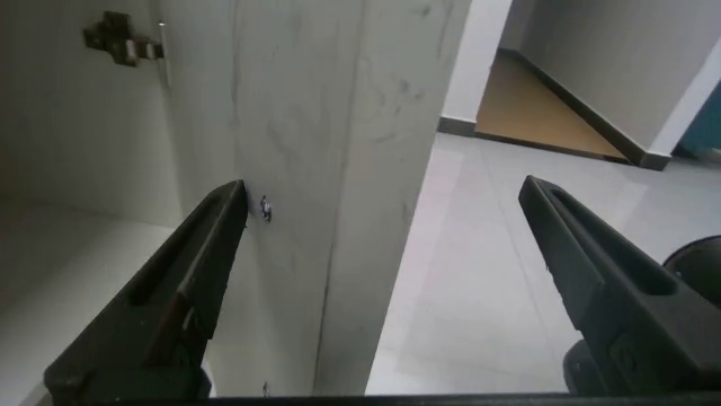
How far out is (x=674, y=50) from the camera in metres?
1.560

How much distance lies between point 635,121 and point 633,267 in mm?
2079

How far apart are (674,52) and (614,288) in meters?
2.080

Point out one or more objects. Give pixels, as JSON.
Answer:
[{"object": "hinge", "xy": [122, 41]}, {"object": "open cabinet door", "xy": [337, 169]}]

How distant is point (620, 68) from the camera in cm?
182.6

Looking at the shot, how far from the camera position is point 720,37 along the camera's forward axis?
1.399m

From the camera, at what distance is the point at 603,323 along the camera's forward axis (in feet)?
0.268

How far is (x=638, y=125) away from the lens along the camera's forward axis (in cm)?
168.8

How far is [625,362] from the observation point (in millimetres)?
77

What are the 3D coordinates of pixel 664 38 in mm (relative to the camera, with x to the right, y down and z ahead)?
(1353, -740, 1613)

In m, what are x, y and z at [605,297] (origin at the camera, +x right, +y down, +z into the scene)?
(0.054, 0.020, 0.080)

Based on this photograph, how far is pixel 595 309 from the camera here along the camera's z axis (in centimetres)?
8.4

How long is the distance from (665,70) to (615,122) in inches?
11.48

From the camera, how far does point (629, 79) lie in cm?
176.5
